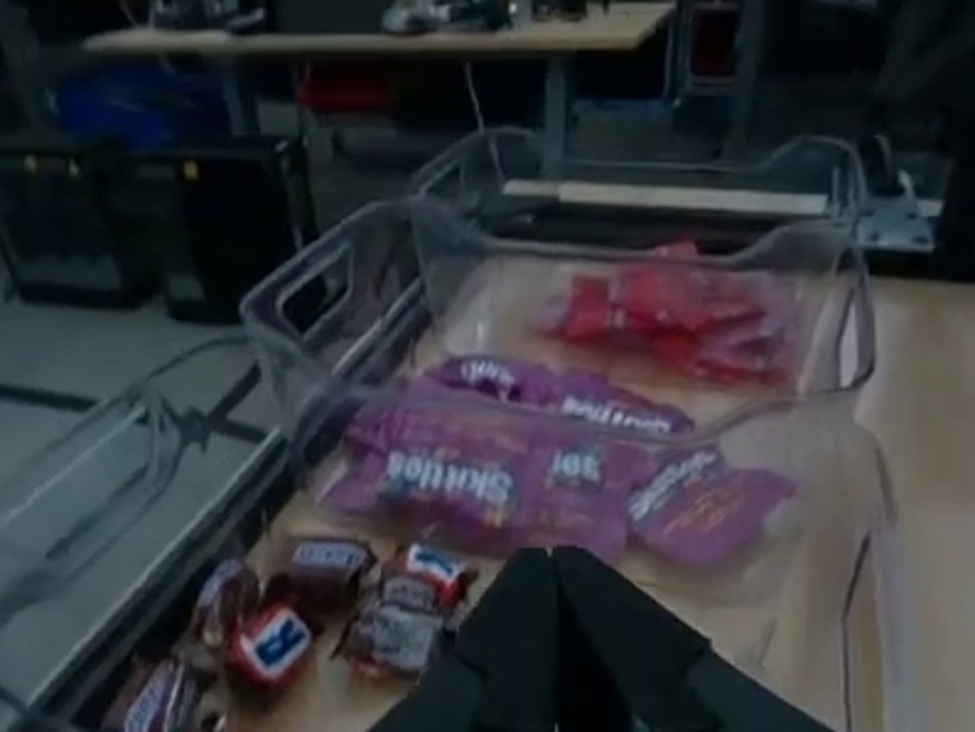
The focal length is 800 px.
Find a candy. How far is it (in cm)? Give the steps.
Pixel: (708, 502)
Edge pixels: (671, 465), (747, 541)
Span in pixels = √((747 − 671)² + (541 − 465)²) = 107 px
True span ≈ 4.9 cm
Depth = focal length × true span / span in pixels = 800 × 4.9 / 107 = 36.6 cm
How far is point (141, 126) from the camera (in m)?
2.77
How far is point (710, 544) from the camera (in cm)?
35.0
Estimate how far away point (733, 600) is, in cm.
33.0
